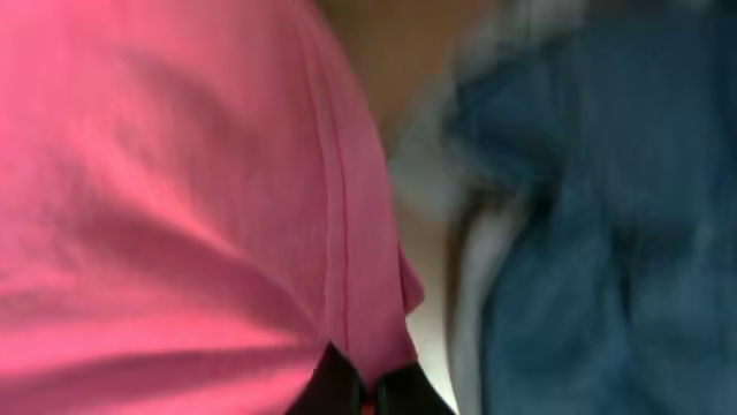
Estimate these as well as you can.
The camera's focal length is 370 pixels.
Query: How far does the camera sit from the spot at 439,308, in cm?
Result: 37.0 cm.
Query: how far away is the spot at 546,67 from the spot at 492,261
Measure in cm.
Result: 17.1 cm.
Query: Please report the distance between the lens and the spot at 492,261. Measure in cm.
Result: 32.5 cm.
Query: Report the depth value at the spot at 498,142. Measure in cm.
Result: 32.4 cm.
